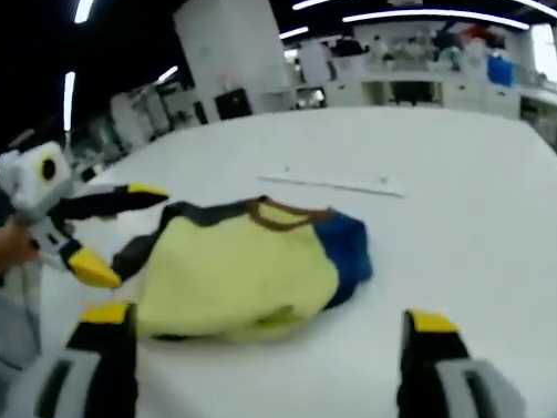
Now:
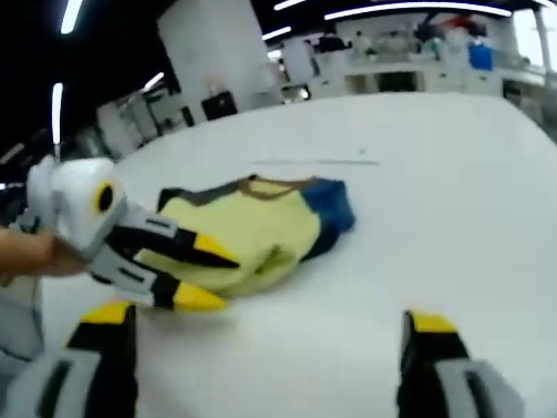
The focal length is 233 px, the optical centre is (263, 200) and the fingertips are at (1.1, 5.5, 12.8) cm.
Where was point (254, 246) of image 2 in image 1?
[262, 289]
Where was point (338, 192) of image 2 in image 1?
[357, 234]
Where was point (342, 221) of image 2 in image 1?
[361, 271]
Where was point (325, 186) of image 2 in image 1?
[342, 224]
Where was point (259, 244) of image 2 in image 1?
[268, 288]
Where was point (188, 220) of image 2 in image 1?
[191, 245]
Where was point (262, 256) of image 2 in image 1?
[272, 304]
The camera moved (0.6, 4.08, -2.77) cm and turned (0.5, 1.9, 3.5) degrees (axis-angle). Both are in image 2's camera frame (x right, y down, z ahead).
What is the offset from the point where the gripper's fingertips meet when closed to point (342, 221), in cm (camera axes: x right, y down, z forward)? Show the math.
Match in image 1: (361, 271)
Lens distortion: too large to triangulate
Estimated depth: about 24.9 cm
Right of the camera: about 8.8 cm
Down from the camera: about 2.3 cm
Offset = (right, down, depth) - fingertips = (8.8, 2.3, 24.9) - (1.1, 5.5, 12.8) = (7.7, -3.2, 12.1) cm
If I closed now, would that point be between the fingertips? no
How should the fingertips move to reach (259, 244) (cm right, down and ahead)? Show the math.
Match in image 1: (268, 288)
Lens distortion: small
Without the rotation = (268, 288) rotated by (-0.5, -1.9, -3.5) degrees = (266, 290)
Disparity in y = 290 - 244 = 46 px
Pixels from centre = 290 - 200 = 90 px
Depth = (focal length * move down - pixels from centre * move ahead) / disparity = (233 * 4.08 - 90 * (-2.77)) / 46 = (950.64 - (-249.3)) / 46 = 1199.94 / 46 = 26.1 cm
Right of the camera = (x - centre x) * depth / focal length = (259 - 263) * 26.1 / 233 = -0.4 cm
Down from the camera = (y - centre y) * depth / focal length = (244 - 200) * 26.1 / 233 = 4.9 cm
Offset = (right, down, depth) - fingertips = (-0.4, 4.9, 26.1) - (1.1, 5.5, 12.8) = (-1.5, -0.6, 13.3) cm
If I closed now, would that point be between the fingertips? no
